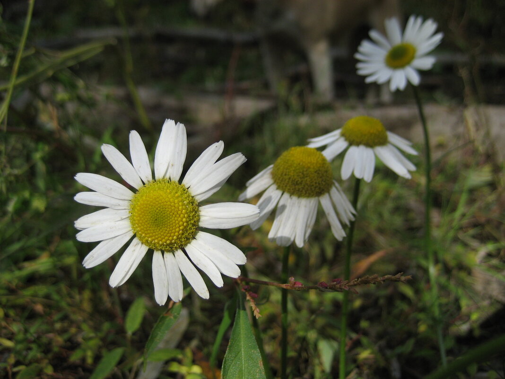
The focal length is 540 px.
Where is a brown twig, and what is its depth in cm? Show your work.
Pixel: (332, 284)
Edge pixels: (238, 281), (411, 278)
Size in pixels = √((411 - 238)² + (281 - 278)²) = 173 px
Physical size ≈ 4.2 cm
Distance = focal length · physical size / size in pixels = 540 · 4.2 / 173 = 13.1 cm
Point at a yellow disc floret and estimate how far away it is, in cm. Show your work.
Pixel: (164, 215)
Edge pixels: (145, 185), (184, 246)
Size in pixels = √((184 - 145)² + (246 - 185)²) = 72 px
Physical size ≈ 1.9 cm
Distance = focal length · physical size / size in pixels = 540 · 1.9 / 72 = 14.2 cm
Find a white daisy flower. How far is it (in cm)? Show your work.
Pixel: (164, 215)
Edge pixels: (78, 174), (244, 256)
Size in pixels = √((244 - 78)² + (256 - 174)²) = 185 px
Physical size ≈ 4.8 cm
Distance = focal length · physical size / size in pixels = 540 · 4.8 / 185 = 14.0 cm
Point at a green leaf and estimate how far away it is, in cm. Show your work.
Pixel: (222, 330)
Edge pixels: (210, 365), (232, 300)
Size in pixels = √((232 - 210)² + (365 - 300)²) = 69 px
Physical size ≈ 2.0 cm
Distance = focal length · physical size / size in pixels = 540 · 2.0 / 69 = 15.7 cm
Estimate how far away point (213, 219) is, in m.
0.14
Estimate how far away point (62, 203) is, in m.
0.20
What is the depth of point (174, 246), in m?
0.14
